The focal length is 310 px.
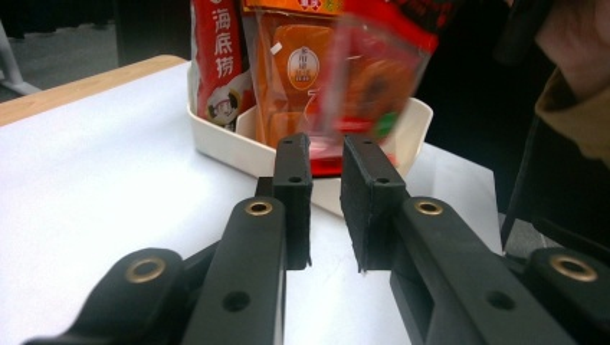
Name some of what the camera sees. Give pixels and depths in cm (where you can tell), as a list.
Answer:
- tray (216,137): 30.9 cm
- held packet (374,79)

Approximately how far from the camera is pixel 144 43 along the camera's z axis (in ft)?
4.052

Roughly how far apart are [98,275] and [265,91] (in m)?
0.194

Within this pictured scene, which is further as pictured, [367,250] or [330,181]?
[330,181]

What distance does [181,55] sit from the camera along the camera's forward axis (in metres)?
1.230

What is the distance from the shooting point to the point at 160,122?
1.224ft

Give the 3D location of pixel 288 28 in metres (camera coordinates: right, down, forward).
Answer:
(-0.014, -0.122, 0.262)

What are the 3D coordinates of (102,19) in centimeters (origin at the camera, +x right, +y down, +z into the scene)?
(-139.3, -106.0, 213.4)

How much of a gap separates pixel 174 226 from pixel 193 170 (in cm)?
7.6

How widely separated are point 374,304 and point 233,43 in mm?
256

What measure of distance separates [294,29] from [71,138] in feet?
0.833

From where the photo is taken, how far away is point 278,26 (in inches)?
10.17

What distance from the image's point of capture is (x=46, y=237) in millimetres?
233

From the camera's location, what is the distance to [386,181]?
84mm

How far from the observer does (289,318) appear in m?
0.225

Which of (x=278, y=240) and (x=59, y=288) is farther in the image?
(x=59, y=288)

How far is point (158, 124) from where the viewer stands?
0.371 metres

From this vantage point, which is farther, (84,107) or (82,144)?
(84,107)
